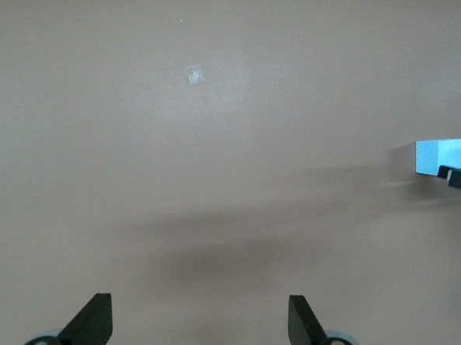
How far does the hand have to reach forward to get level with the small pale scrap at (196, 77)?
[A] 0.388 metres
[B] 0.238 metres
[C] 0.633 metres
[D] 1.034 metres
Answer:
[A]
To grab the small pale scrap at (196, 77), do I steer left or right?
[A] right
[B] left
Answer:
[B]
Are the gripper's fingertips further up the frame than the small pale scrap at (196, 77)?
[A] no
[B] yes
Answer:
[A]
